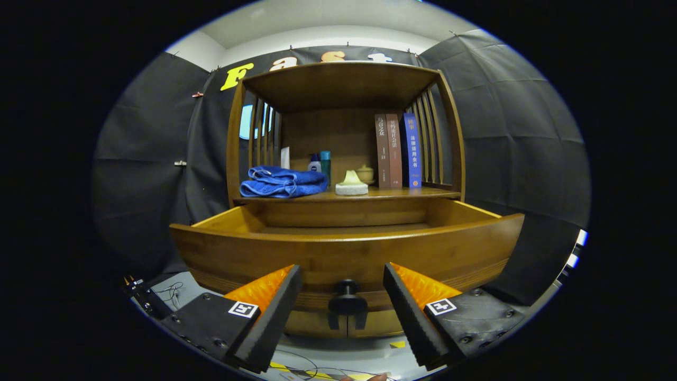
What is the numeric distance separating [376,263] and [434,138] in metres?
0.479

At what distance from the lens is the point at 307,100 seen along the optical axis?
53.5 cm

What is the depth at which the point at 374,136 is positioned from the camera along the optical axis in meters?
0.653

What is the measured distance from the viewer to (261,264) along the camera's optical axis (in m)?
0.162

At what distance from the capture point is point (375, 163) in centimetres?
66.8

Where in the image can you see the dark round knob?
(346, 296)

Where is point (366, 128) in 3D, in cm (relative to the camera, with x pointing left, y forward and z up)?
(-9.6, 65.0, 32.3)

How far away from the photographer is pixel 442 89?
312 mm

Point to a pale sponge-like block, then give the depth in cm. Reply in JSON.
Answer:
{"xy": [352, 187], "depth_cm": 37.2}

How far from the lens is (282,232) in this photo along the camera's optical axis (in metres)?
0.449

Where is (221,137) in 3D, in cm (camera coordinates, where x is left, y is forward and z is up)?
(85.0, 92.6, 48.0)

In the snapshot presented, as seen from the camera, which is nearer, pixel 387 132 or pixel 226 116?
pixel 387 132

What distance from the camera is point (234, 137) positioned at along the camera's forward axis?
13.32 inches

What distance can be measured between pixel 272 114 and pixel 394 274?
2.268 ft

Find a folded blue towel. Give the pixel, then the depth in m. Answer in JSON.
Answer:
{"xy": [283, 182], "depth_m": 0.370}

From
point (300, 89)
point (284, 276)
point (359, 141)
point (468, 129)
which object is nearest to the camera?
point (284, 276)

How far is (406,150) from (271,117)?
51.1 cm

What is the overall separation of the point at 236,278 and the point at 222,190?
1103 mm

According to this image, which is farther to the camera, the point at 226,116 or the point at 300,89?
the point at 226,116

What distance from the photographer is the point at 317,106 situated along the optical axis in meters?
0.602

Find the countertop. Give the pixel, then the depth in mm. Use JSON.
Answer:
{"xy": [381, 194], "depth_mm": 363}
